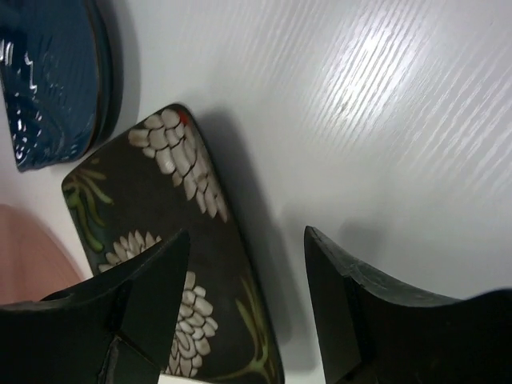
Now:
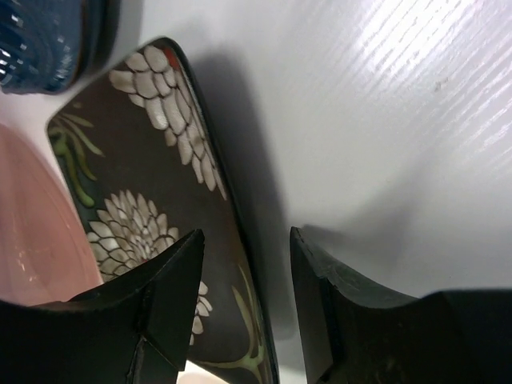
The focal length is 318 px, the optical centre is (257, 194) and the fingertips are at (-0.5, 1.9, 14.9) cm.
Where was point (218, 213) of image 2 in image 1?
[220, 237]
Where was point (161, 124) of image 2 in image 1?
[169, 169]
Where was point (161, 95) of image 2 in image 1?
[170, 146]
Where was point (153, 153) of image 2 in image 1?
[160, 194]
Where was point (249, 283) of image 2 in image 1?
[251, 292]
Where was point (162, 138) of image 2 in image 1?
[169, 180]
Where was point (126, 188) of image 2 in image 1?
[135, 229]
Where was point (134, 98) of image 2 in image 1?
[147, 150]
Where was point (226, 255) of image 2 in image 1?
[229, 272]
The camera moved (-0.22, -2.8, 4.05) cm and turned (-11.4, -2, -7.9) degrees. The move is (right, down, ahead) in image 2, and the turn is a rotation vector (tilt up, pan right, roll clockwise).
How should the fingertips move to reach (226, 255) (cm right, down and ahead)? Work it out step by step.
Same point in image 1: (229, 272)
Lens distortion: small
Corrected for the turn = (229, 272) rotated by (11.4, 2, 7.9) degrees = (235, 204)
Disparity in y = 204 - 255 = -51 px
Pixels from centre = 204 - 194 = 10 px
Depth = (focal length * move down - pixels from centre * move ahead) / disparity = (318 * (-2.8) - 10 * 4.05) / (-51) = (-890.4 - 40.5) / (-51) = -930.9 / (-51) = 18.3 cm
Right of the camera = (x - centre x) * depth / focal length = (226 - 257) * 18.3 / 318 = -1.8 cm
Down from the camera = (y - centre y) * depth / focal length = (255 - 194) * 18.3 / 318 = 3.5 cm
Offset = (right, down, depth) - fingertips = (-1.8, 3.5, 18.3) - (-0.5, 1.9, 14.9) = (-1.3, 1.6, 3.4) cm
Between the fingers? no
